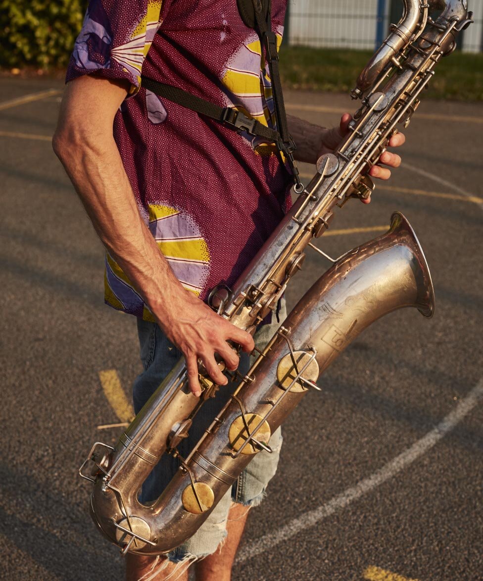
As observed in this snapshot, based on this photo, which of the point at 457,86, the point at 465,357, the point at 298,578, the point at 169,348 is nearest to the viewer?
the point at 169,348

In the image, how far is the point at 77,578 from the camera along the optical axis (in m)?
2.92

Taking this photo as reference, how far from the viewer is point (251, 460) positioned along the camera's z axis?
92.0 inches

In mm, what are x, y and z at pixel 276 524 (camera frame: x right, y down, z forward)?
(158, 1060, 3209)

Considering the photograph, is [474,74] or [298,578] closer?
[298,578]

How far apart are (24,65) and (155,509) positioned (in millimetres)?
13100

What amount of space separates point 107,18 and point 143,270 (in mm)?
600

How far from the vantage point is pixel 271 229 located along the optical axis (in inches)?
83.4

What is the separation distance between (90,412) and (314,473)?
129cm

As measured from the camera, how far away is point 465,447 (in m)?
3.67

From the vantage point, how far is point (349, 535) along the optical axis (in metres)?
3.13

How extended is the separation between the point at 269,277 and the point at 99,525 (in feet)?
2.87

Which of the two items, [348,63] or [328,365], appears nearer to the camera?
[328,365]

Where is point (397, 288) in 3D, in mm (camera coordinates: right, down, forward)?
(519, -7, 2354)

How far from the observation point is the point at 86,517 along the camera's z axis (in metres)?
3.23

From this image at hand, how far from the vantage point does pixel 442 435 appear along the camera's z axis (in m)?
3.76

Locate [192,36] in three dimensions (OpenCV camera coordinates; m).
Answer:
(-0.12, -0.64, 1.79)

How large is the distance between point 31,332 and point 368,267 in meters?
3.03

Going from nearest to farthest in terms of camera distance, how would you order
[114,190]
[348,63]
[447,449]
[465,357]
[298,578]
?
[114,190] → [298,578] → [447,449] → [465,357] → [348,63]

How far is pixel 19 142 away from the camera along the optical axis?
8.95 metres

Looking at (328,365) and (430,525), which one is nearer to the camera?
(328,365)

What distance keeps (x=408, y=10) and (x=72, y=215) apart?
489 centimetres

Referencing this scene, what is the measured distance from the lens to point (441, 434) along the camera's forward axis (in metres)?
3.77
